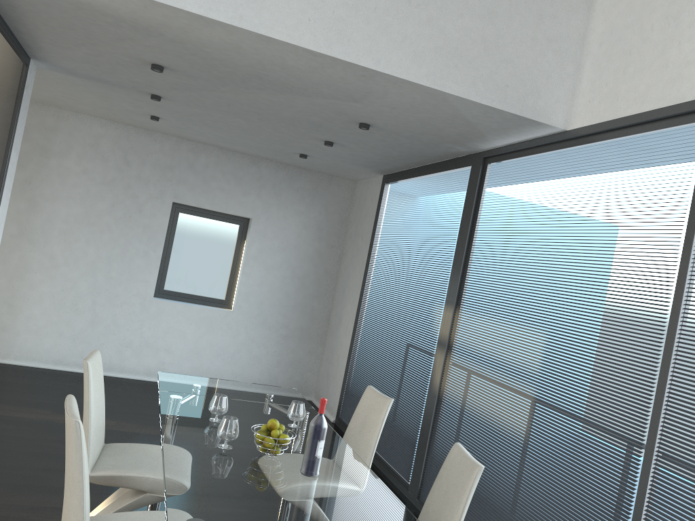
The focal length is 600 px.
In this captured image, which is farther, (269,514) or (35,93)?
(35,93)

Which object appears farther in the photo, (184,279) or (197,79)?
(184,279)

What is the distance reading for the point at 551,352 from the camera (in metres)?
3.37

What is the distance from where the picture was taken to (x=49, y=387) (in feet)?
18.6

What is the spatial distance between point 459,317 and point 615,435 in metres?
1.63

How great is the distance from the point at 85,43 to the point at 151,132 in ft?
9.25

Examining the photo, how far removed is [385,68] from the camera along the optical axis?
10.6 ft

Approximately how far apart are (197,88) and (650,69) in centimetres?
294

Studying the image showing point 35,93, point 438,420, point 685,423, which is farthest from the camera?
point 35,93

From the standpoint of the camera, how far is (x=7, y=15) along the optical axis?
353 centimetres

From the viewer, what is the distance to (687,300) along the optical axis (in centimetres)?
260

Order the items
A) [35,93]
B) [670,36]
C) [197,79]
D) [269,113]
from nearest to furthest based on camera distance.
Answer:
[670,36] < [197,79] < [269,113] < [35,93]

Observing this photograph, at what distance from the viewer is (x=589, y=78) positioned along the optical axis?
11.5ft

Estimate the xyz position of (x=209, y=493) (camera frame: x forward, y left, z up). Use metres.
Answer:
(2.16, 0.50, -0.84)

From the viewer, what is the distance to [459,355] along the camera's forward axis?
14.2 feet

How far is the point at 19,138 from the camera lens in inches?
180

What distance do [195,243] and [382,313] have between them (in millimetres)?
2502

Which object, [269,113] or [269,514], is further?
[269,113]

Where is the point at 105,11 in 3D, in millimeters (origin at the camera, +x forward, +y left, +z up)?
(3144, 1264, 1299)

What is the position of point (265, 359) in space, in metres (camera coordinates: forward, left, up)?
(7.07, 0.96, -1.16)

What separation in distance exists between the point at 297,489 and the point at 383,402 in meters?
1.11

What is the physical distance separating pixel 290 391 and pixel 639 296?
7.47ft

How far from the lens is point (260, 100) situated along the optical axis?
14.2ft
